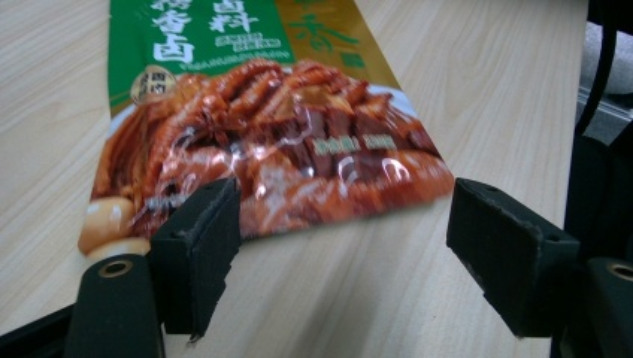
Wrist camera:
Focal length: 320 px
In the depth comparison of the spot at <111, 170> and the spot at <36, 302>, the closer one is the spot at <36, 302>.
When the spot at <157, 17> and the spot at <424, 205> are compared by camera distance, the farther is the spot at <157, 17>.
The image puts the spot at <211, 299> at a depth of 0.075 meters.
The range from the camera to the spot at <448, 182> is 0.157 meters.
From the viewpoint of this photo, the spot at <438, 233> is 0.149 meters away.
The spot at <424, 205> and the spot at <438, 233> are 0.015 meters apart.
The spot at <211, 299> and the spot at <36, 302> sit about 0.095 meters from each other.
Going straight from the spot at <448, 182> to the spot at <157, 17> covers 0.190 meters.
